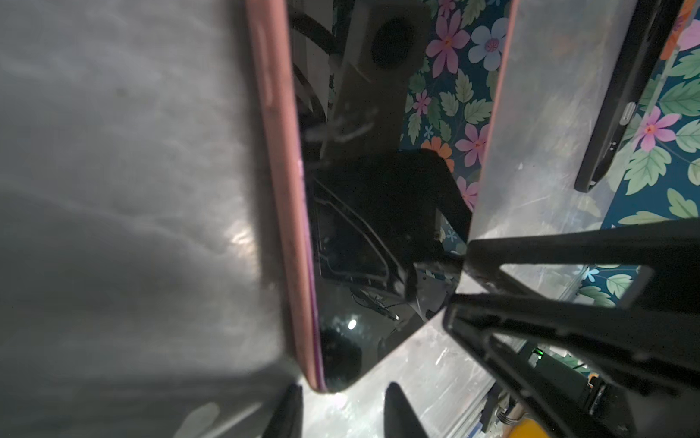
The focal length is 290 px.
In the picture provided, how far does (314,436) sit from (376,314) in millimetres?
34

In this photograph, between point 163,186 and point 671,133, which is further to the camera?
point 671,133

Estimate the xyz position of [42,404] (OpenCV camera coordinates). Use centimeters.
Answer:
(-5.4, 3.0, 4.7)

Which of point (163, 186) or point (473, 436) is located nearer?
point (163, 186)

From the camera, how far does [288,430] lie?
0.07m

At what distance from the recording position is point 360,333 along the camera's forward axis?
84 mm

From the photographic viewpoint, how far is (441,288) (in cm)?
11.0

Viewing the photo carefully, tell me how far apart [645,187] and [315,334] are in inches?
26.35

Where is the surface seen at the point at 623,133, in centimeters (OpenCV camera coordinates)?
(24.8, -7.2, 27.0)

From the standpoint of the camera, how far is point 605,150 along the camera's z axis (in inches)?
10.08

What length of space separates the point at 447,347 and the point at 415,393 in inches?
1.30

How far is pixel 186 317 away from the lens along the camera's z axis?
0.198ft

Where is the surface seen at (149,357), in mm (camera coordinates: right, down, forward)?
(-41, 27, 58)

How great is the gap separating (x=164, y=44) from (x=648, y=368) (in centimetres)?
11.9

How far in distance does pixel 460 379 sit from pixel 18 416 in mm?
250

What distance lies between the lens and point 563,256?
0.11m

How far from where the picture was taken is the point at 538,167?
0.598 ft

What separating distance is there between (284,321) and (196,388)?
2.5 cm

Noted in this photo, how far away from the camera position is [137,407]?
0.06 metres

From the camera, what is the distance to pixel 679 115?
46.0 centimetres

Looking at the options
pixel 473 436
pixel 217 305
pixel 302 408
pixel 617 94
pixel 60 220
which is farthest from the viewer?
pixel 473 436

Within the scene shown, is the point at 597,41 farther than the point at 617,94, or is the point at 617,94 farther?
the point at 617,94

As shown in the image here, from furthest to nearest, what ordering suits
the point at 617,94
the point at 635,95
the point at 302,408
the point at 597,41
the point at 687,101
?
the point at 687,101 > the point at 635,95 > the point at 617,94 > the point at 597,41 > the point at 302,408
